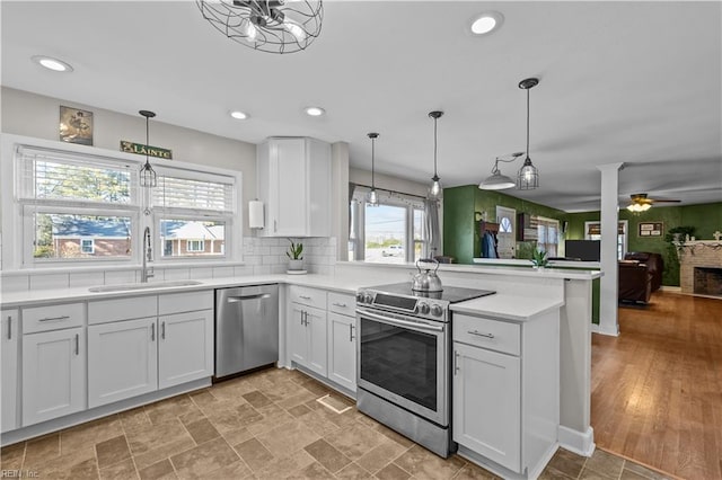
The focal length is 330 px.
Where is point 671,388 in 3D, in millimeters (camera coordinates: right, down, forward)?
(2713, 1295, 2848)

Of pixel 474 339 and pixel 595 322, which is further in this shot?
pixel 595 322

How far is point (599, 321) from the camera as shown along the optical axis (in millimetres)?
4594

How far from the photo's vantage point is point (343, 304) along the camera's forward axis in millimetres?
2652

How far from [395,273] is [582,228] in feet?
35.2

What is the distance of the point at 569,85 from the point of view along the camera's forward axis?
7.78ft

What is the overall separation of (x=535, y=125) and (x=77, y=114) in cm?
411

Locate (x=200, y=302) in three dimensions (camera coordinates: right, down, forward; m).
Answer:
(-1.38, 0.54, 2.80)

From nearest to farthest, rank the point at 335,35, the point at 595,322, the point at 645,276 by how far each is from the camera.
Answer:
the point at 335,35, the point at 595,322, the point at 645,276

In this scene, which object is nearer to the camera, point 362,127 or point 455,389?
point 455,389

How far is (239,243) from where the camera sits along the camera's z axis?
369 centimetres

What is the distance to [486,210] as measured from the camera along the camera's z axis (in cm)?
677

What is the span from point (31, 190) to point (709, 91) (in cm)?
526

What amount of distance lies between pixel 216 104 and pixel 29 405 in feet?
8.03

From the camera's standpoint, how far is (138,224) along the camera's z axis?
3.07m

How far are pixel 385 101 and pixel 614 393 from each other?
3135 mm

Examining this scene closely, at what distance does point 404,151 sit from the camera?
4234 mm

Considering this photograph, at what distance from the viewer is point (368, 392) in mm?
2373

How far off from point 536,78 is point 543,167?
123 inches

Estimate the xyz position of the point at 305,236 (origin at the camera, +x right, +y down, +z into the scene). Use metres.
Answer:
(-0.62, -0.04, 3.61)

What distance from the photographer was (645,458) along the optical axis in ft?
6.29

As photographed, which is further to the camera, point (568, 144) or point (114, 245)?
point (568, 144)

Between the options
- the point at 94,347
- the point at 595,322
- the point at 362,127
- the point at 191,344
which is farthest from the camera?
the point at 595,322
